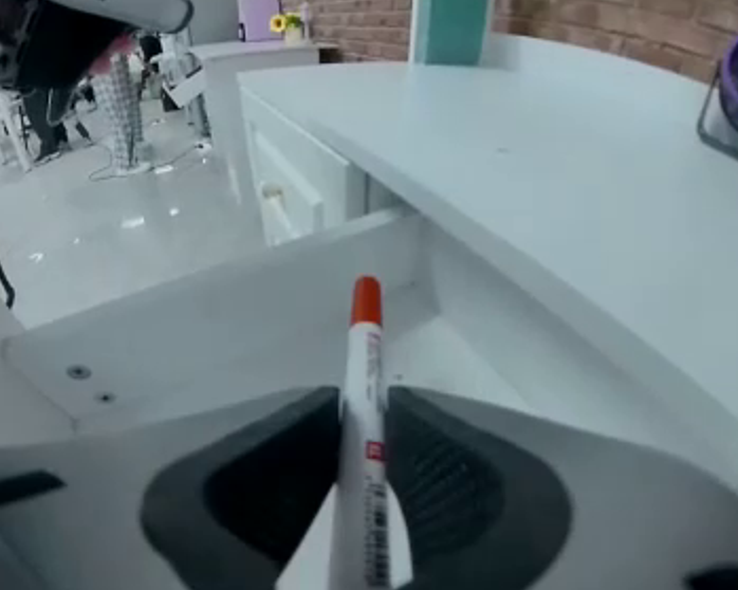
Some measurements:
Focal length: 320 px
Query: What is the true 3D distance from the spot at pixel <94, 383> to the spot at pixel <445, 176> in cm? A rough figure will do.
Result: 25 centimeters
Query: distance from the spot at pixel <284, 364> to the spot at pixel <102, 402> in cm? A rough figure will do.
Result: 13 centimeters
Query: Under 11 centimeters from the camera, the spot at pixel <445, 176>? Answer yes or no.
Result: no
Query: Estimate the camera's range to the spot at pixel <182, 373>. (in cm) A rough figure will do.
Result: 20 centimeters
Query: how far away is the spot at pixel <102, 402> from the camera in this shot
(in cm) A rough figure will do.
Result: 18 centimeters
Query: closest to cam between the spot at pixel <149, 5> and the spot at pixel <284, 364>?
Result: the spot at pixel <149, 5>
